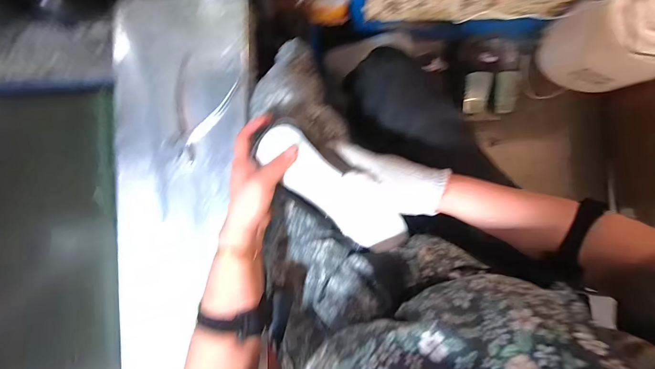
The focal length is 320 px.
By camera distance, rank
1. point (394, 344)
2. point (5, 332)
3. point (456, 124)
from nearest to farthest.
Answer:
point (394, 344) < point (456, 124) < point (5, 332)

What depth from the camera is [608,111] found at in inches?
46.02

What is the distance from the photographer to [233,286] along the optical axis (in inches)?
14.57

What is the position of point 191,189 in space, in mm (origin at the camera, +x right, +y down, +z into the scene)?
(-244, 8, 570)

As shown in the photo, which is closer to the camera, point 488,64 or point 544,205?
point 544,205

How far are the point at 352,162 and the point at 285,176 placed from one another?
0.089 metres

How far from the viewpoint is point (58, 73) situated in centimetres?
55.7

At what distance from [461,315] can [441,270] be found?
121mm

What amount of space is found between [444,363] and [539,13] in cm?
108.8

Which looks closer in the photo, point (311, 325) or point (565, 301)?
point (565, 301)

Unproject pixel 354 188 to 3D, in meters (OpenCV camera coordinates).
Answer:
(0.035, 0.005, 0.407)

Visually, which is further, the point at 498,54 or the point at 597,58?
the point at 498,54

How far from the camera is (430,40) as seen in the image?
1.198 metres

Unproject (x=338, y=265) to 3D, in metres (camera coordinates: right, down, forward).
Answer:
(0.015, 0.113, 0.442)

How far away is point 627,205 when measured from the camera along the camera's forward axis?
119.4 cm

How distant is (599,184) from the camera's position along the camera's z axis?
1261 mm

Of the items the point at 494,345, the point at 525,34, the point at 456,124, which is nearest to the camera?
the point at 494,345

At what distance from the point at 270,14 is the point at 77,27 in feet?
1.322

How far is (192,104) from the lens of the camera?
1.729ft

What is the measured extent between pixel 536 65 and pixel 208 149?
1288 mm

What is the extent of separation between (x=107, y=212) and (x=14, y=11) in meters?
0.393

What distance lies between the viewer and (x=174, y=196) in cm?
56.3

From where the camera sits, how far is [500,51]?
3.840ft
